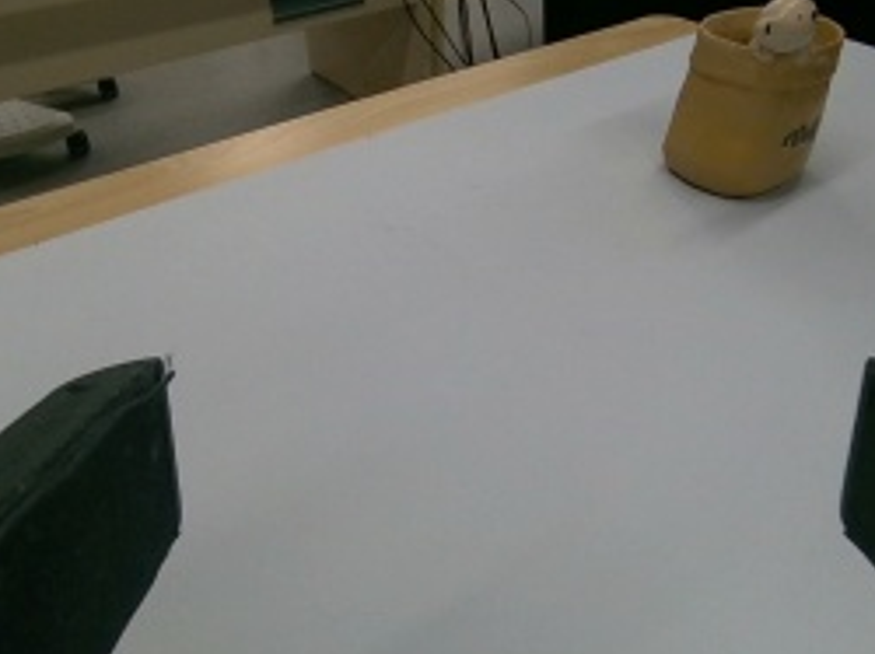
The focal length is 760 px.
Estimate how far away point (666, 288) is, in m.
0.347
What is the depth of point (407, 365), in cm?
30.9
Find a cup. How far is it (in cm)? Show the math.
Position in the image: (754, 103)
Edge pixels: (685, 81), (816, 120)
Size in the image = √((816 - 685)² + (120 - 81)²) = 137 px
Actual size ≈ 6.8 cm
Distance from the camera = focal length · actual size / size in the image = 760 · 6.8 / 137 = 37.7 cm
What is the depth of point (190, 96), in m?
2.014
